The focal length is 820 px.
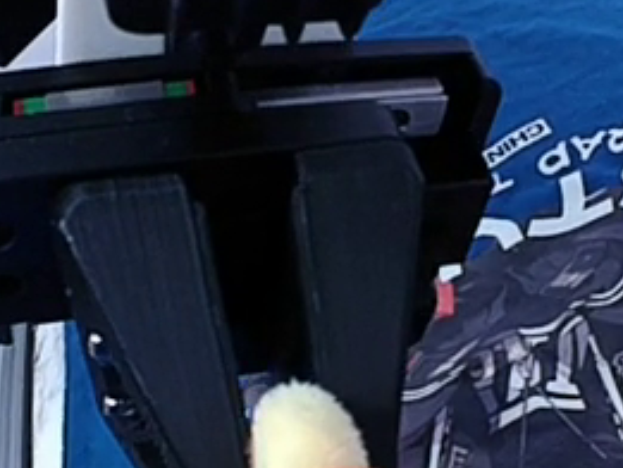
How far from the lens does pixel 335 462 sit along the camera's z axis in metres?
0.083

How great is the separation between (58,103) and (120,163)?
0.019 meters

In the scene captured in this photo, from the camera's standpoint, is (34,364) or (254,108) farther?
(34,364)

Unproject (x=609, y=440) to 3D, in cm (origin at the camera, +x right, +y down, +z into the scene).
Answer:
(7.4, 5.2, 18.9)

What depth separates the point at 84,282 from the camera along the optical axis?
0.363ft

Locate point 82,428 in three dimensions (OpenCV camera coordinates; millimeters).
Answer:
(-96, 81, 324)

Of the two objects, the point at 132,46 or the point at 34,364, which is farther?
the point at 34,364

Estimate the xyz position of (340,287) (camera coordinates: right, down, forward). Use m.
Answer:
(0.004, 0.008, 0.114)

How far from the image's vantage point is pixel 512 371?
0.223 meters

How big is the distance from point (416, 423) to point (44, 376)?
0.736 ft

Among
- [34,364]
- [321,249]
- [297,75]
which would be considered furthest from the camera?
[34,364]

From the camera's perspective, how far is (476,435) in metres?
0.213

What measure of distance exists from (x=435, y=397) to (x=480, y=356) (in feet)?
0.058

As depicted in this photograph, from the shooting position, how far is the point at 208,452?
10.2cm

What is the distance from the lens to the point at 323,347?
0.110 m

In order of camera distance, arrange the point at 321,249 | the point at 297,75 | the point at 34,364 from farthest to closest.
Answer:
the point at 34,364
the point at 297,75
the point at 321,249

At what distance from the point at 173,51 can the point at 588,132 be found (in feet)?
0.625

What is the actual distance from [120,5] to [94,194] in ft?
0.108

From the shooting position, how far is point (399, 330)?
11.3 centimetres

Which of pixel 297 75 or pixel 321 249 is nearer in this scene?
pixel 321 249

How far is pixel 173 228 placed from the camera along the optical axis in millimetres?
113

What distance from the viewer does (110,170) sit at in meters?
0.116

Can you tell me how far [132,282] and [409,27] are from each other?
353 mm
